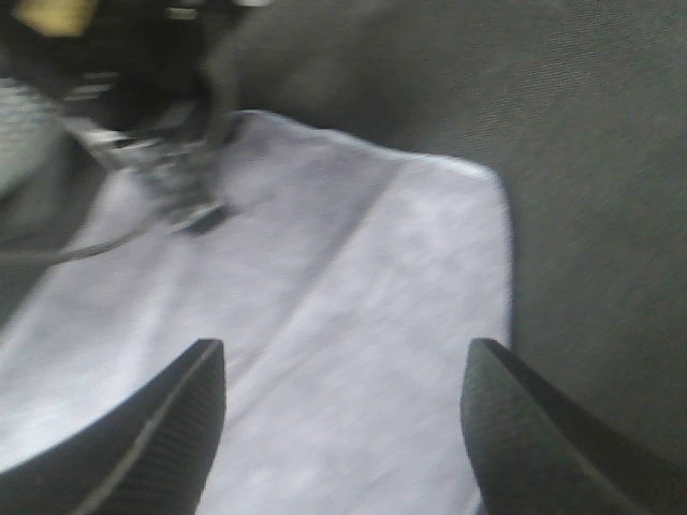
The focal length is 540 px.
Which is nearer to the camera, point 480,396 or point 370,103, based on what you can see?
point 480,396

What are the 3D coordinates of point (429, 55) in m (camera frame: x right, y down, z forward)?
(0.050, -0.107, 0.313)

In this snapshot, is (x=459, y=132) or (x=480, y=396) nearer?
(x=480, y=396)

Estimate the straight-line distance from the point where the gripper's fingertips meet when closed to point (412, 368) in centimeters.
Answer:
15.9

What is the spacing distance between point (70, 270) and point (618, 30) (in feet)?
1.123

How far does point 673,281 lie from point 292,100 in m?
0.225

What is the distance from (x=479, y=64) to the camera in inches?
12.01

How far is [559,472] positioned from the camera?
7.5 cm

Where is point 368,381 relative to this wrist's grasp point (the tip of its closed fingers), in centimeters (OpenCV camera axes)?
(1.3, 4.1, 15.4)

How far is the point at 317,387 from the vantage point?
0.280 meters

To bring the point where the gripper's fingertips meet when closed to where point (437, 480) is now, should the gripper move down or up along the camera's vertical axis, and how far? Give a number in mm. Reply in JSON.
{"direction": "down", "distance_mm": 83}

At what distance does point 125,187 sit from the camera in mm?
335

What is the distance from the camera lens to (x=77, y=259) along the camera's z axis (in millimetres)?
329

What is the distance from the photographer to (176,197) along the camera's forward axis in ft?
0.992

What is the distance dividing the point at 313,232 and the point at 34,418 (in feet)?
0.627

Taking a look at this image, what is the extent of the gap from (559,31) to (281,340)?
8.98 inches

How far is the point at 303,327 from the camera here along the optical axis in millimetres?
289

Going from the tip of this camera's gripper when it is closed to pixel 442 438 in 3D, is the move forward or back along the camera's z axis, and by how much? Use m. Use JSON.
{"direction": "forward", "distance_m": 0.140}

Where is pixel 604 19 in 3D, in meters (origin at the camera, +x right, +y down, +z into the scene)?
(0.142, -0.119, 0.295)

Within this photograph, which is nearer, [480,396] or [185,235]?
[480,396]

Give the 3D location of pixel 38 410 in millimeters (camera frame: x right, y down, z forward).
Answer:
(-174, 98, 309)

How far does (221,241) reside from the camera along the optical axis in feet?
1.022

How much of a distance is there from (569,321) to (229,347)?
0.578ft

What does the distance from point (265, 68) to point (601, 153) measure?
201 mm

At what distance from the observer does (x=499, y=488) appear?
99 millimetres
